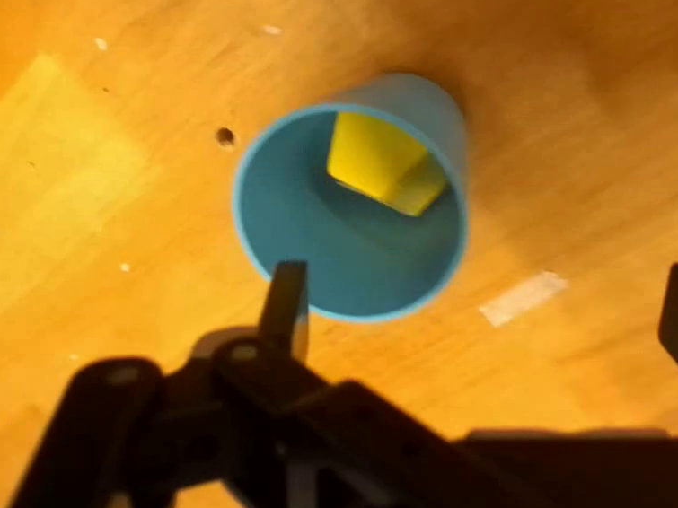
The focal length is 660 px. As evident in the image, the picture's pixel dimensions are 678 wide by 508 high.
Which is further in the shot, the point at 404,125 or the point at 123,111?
the point at 123,111

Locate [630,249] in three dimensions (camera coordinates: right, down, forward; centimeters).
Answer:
(11.9, -0.2, 26.3)

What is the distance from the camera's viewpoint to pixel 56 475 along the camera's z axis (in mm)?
88

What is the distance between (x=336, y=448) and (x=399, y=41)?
20.2 centimetres

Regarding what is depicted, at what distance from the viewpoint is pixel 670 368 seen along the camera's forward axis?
11.10 inches

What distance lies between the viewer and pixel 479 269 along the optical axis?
0.946 feet

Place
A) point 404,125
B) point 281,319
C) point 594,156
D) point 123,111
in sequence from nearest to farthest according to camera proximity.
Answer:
point 281,319 < point 404,125 < point 594,156 < point 123,111

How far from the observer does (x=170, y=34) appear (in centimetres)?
28.6

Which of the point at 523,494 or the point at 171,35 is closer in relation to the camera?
the point at 523,494

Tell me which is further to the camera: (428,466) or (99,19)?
(99,19)

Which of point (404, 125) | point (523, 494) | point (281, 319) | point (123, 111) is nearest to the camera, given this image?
point (523, 494)

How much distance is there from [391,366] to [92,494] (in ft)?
0.827

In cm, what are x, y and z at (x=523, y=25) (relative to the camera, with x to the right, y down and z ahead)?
(6.8, -8.4, 23.7)

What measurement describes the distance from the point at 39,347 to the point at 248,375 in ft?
1.174

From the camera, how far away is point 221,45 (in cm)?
28.0

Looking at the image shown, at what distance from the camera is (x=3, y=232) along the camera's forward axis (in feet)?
1.258

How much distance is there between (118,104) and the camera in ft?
1.030

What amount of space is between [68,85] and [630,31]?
0.818ft

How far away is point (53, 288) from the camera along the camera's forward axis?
0.393 metres

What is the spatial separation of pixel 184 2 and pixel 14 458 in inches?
14.24

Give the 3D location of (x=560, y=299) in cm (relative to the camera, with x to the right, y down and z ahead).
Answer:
(9.7, 2.0, 28.2)

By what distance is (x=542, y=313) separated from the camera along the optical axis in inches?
11.36

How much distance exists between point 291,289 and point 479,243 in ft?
0.523
